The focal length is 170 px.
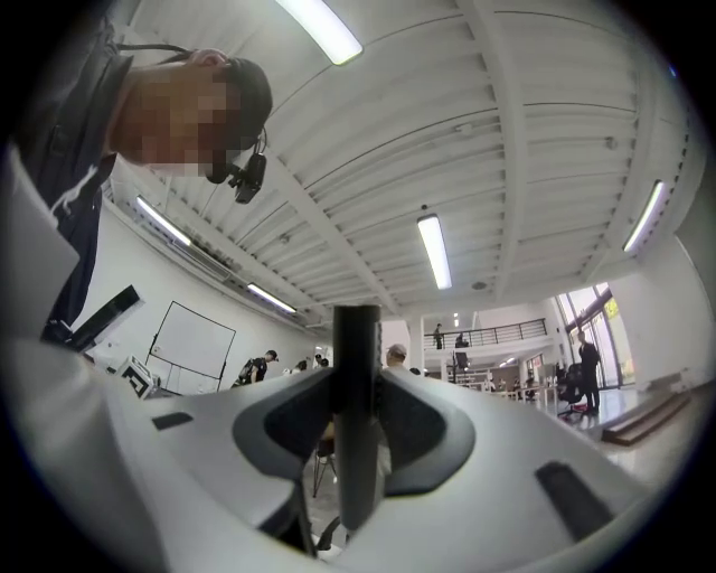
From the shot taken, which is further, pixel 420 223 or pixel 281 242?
pixel 281 242

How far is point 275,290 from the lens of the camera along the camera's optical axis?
3.53 metres

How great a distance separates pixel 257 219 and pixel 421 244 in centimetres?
209.3

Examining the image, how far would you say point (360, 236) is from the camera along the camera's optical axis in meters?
1.98

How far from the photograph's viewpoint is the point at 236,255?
2.36 meters

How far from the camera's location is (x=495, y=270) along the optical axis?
207.6cm

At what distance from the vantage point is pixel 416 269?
2362 mm

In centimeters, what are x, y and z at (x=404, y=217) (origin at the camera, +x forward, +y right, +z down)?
(166.1, 50.2, -71.6)

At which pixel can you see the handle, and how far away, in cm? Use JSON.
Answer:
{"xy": [359, 425], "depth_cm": 8.9}

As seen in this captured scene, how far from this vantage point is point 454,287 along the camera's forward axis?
102.86 inches

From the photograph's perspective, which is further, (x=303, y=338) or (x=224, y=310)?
(x=303, y=338)

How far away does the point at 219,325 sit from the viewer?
2.35 metres

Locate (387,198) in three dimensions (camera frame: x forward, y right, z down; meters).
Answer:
(1.506, 0.298, -0.845)

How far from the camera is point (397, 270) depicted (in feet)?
8.04

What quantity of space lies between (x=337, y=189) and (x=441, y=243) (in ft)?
3.69

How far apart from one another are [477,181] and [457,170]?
230 mm

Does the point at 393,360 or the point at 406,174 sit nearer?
the point at 406,174

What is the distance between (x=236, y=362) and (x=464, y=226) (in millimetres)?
4975
